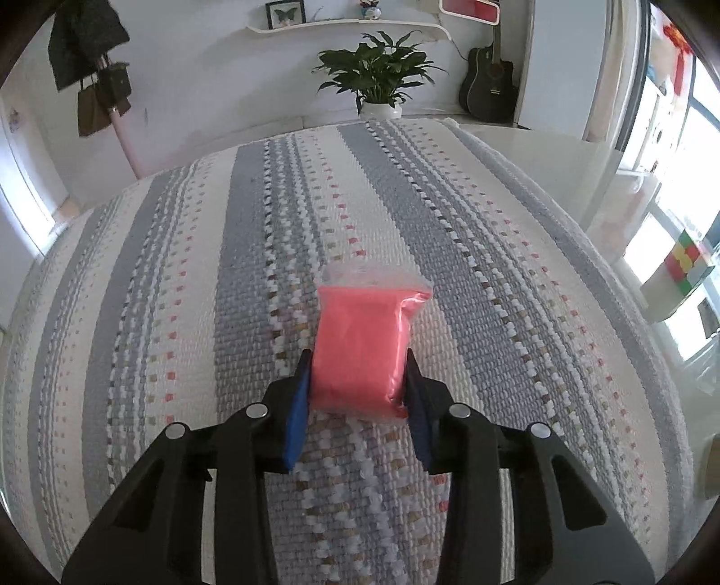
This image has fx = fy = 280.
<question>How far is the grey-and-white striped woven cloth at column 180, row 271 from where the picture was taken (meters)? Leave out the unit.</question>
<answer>0.169</answer>
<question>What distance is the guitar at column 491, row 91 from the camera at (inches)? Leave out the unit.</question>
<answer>47.3</answer>
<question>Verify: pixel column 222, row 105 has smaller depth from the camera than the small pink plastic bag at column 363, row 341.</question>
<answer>No.</answer>
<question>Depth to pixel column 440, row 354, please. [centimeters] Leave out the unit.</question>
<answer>13.0</answer>
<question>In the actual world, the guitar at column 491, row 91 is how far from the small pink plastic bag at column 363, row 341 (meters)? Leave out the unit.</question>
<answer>1.828</answer>
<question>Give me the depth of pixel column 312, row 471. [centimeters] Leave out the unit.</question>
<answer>9.9</answer>
